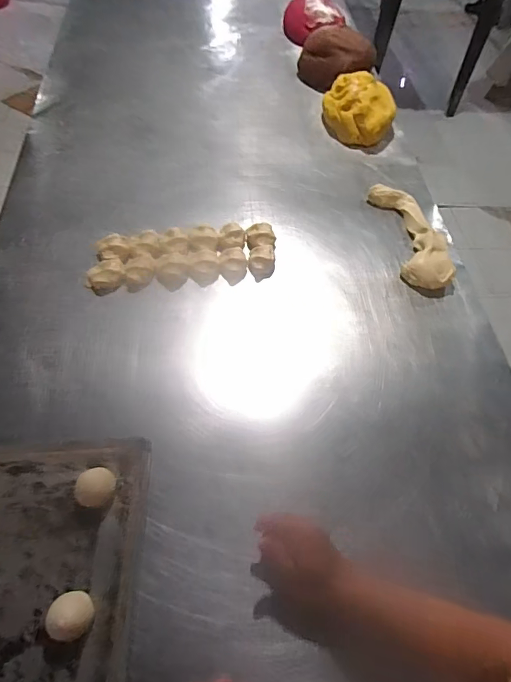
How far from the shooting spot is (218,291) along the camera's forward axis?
83.3 centimetres

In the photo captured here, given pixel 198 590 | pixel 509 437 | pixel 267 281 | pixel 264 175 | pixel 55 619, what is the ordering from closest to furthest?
pixel 55 619 < pixel 198 590 < pixel 509 437 < pixel 267 281 < pixel 264 175

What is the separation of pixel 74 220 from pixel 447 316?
79.7 cm

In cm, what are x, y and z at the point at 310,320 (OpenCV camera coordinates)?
(10.6, -3.8, 81.1)

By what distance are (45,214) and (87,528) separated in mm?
663

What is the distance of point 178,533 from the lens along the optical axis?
1.932 feet

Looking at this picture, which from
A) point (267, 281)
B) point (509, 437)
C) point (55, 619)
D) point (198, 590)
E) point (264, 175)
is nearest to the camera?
point (55, 619)

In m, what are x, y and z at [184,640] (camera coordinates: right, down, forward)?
(-0.087, 0.372, 0.519)

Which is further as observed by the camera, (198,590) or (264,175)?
(264,175)

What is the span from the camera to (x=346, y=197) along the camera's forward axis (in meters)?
0.99

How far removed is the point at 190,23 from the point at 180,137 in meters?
0.65

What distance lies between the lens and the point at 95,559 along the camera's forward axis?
55.9cm

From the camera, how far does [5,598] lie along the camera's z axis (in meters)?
0.53

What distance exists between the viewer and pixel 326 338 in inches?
30.94

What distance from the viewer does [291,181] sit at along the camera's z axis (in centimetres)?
102.2

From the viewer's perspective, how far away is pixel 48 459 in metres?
0.65

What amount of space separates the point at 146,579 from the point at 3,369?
42.0cm

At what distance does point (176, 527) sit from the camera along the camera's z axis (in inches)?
23.31

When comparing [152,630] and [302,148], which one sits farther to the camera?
[302,148]

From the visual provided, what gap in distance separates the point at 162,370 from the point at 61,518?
0.27 m

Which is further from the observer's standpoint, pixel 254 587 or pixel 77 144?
pixel 77 144

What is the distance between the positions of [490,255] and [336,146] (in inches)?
45.35

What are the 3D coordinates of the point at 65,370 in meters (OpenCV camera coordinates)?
(-0.317, 0.051, 0.727)
